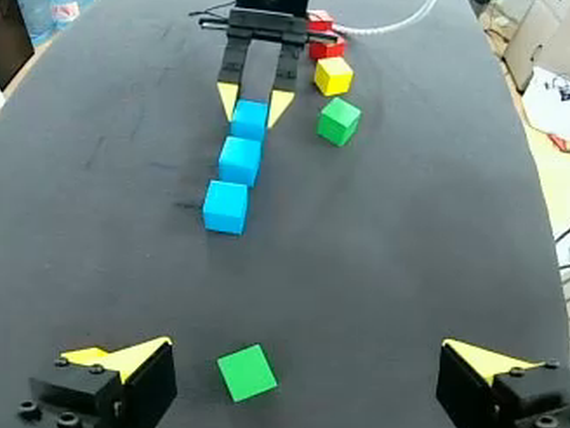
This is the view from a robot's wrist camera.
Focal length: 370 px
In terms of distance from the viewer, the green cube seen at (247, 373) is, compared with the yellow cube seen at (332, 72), closer.
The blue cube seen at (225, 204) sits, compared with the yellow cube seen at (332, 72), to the left in the photo.
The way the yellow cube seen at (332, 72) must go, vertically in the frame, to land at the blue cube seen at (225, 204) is down.
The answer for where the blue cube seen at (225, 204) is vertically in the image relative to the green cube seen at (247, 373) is up.
